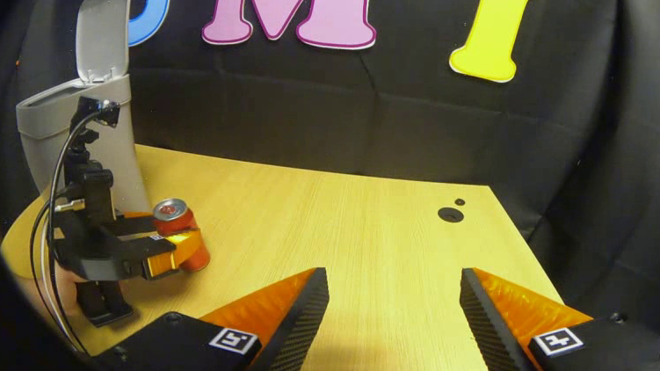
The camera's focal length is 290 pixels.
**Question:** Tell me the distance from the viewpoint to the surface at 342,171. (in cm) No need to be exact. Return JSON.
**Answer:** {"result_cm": 67}

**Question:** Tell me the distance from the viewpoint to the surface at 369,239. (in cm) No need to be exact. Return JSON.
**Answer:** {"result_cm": 50}

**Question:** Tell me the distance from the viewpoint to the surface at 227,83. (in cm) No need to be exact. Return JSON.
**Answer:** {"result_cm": 54}

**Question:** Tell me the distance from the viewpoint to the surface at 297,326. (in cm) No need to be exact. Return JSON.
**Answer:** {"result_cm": 10}

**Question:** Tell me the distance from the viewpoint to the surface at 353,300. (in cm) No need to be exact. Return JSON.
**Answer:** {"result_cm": 38}

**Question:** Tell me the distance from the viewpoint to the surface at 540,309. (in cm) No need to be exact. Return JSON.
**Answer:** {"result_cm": 8}

